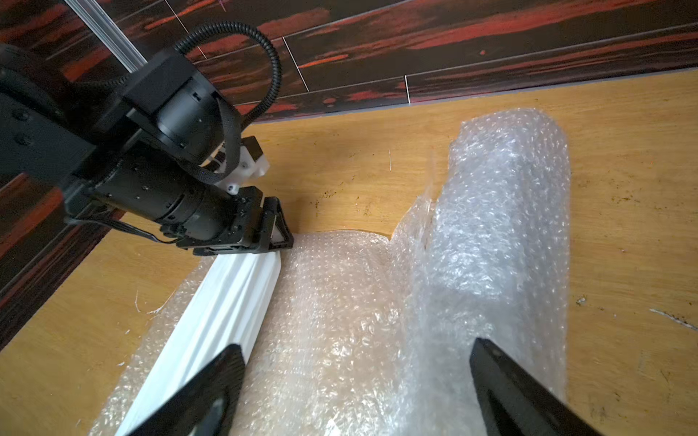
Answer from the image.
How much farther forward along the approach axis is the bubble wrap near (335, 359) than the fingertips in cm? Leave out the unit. 10.6
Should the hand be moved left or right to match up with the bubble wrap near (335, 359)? left
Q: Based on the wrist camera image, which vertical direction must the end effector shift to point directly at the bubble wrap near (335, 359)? down
